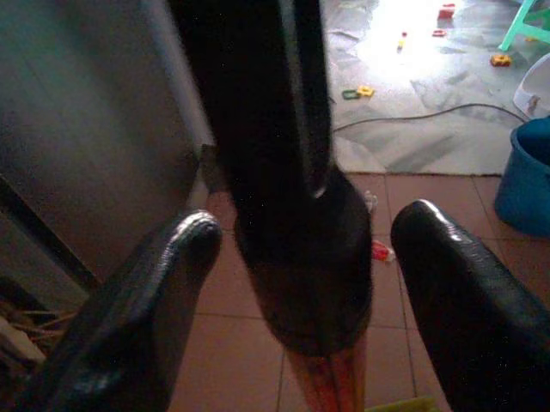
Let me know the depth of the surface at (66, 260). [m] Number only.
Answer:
0.646
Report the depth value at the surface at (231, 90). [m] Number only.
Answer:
0.061
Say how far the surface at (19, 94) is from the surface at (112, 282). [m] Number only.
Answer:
0.613
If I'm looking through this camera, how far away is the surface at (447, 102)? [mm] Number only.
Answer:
1460
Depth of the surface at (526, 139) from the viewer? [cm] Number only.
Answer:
96.2
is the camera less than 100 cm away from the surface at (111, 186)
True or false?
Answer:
True
